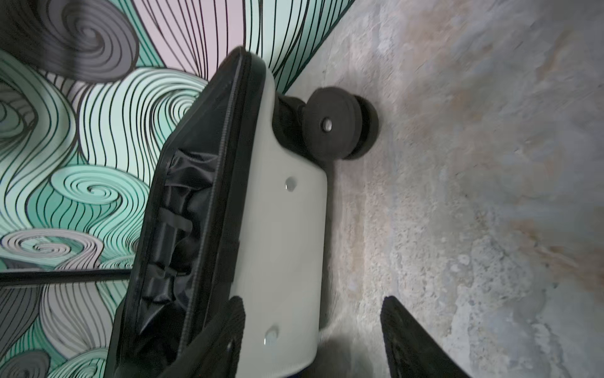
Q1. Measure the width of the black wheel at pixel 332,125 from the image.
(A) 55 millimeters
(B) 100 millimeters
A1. A

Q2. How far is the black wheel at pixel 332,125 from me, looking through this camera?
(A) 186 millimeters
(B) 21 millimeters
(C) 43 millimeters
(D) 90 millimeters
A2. A

